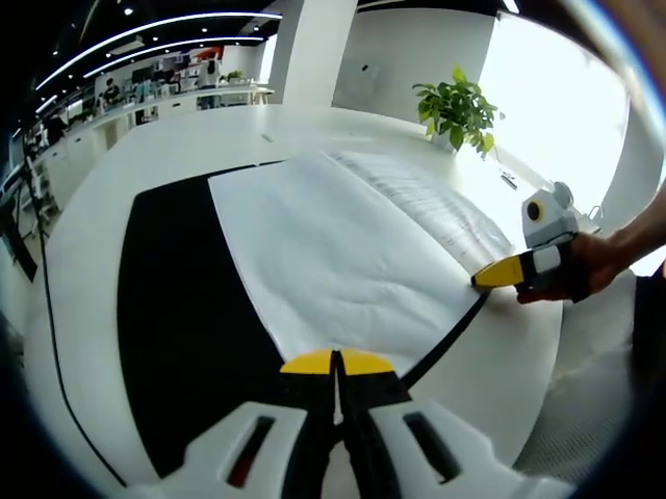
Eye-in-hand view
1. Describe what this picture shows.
A wide-angle view from a gripper with yellow tips shows white sheets and a black mat on a white table, with a hand holding another yellow-tipped device on the right and a potted plant near a bright window.
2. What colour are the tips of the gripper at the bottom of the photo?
Yellow
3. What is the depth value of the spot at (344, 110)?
In camera coordinates, the spot at (344, 110) has a depth of 95.6cm.
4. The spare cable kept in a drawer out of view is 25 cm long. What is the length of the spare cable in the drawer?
25 cm
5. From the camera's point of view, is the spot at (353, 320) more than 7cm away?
Yes
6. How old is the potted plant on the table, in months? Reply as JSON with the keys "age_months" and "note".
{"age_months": null, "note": "The plant's age can't be told from the photo."}
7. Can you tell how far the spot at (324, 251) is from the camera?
Seen from the camera, the spot at (324, 251) lies at a depth of 18.3cm.
